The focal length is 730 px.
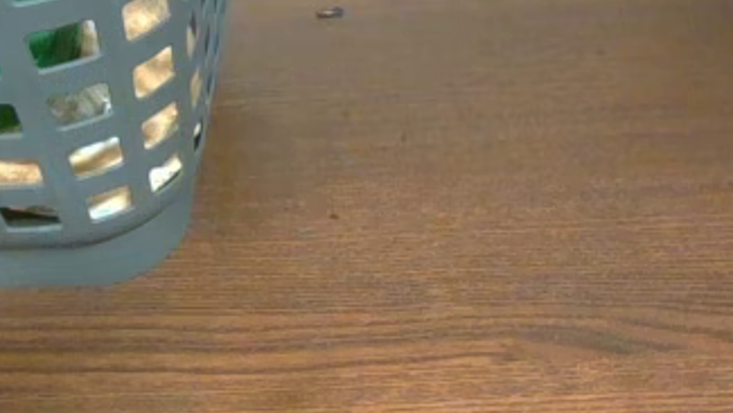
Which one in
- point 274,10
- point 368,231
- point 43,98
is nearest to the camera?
point 43,98

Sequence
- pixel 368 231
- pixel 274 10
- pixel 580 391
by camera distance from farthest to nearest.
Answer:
pixel 274 10 → pixel 368 231 → pixel 580 391

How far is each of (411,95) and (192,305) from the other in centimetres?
17.8

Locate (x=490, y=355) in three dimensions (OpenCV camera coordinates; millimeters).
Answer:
(46, 56, 279)

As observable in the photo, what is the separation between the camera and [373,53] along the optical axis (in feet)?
1.444

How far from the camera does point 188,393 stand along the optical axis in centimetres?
26.4

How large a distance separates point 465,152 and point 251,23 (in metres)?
0.180

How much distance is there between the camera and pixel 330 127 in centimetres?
38.4

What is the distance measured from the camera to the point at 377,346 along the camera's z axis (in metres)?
0.282

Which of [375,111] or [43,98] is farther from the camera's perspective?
[375,111]

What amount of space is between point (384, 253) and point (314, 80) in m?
0.141

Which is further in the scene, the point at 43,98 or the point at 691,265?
the point at 691,265

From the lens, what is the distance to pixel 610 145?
1.227 ft

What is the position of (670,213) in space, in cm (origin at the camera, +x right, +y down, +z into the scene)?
(13.7, 0.3, 33.9)

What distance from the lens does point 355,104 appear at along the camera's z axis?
40.0cm

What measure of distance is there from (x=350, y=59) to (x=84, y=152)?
21.4cm

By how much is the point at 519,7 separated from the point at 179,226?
281mm

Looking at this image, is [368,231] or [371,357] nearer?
[371,357]

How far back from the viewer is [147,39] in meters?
0.230

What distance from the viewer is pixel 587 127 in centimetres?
38.5

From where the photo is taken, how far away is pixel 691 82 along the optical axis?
1.369 feet

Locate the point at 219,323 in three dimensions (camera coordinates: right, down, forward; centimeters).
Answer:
(-5.9, 4.7, 28.8)

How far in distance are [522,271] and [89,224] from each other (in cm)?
17.5
